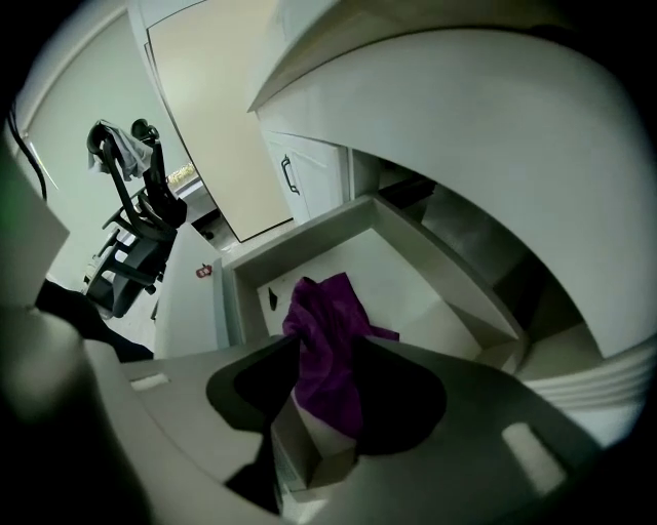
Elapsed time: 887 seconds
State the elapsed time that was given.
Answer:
887 seconds
How far is pixel 199,268 away from the open drawer near 308,243, in m?
Answer:
0.137
Tell me the distance from the camera to the open drawer near 308,243. Report lengths in m.
Answer:
0.213
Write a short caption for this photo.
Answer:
Gripper holding purple cloth over a drawer
For my depth test, please say which of pixel 331,226 and pixel 344,316 is the farther object.
Answer:
pixel 331,226
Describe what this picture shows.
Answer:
A wide-angle view from a gripper shows its dark fingers at a purple cloth in an open, pale drawer, with a white cabinet and a dark office chair in the background.
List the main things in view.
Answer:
Purple cloth, open drawer, gripper fingers, white cabinet door, office chair
